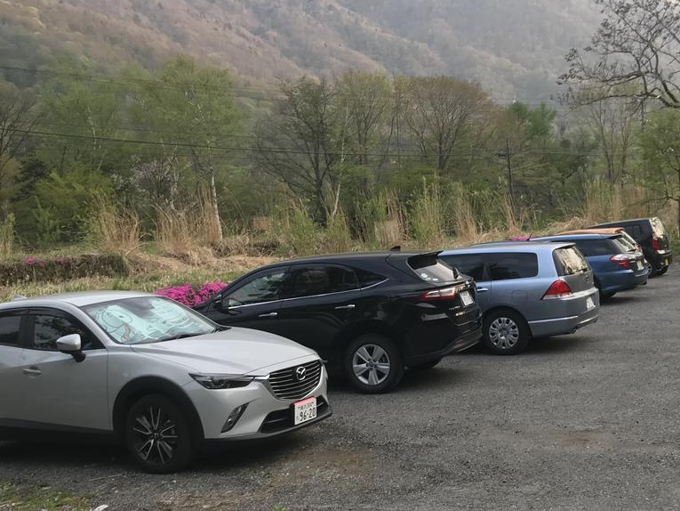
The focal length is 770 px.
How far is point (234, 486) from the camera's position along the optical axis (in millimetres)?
5934

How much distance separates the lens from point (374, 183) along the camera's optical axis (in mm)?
57209

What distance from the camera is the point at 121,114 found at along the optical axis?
62.0m

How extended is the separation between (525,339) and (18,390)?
6808 millimetres

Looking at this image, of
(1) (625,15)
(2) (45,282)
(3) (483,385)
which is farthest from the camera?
(1) (625,15)

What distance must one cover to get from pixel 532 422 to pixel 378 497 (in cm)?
231

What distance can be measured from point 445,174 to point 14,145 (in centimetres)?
2884

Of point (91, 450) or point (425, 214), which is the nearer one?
point (91, 450)

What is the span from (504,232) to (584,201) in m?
10.6

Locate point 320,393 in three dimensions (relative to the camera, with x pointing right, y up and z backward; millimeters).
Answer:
(-173, -1241, -6961)

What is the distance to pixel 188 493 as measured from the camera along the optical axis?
5.85 meters

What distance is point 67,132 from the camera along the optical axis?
182 ft

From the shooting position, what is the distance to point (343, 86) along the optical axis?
5805cm

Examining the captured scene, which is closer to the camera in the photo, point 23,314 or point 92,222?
point 23,314

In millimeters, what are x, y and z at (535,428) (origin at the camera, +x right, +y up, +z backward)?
(1788, -1582, -6874)

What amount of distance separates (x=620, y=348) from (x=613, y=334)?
1.43 metres

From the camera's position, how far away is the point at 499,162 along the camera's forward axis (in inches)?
2301

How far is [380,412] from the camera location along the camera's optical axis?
8.05 meters

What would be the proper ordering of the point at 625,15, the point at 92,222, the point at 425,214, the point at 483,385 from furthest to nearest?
the point at 625,15 > the point at 425,214 > the point at 92,222 > the point at 483,385

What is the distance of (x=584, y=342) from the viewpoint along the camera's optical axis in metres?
11.6

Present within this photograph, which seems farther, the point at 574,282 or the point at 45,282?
the point at 45,282

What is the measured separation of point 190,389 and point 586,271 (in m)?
7.39

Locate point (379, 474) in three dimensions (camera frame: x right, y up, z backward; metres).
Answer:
(0.30, -1.70, -5.95)
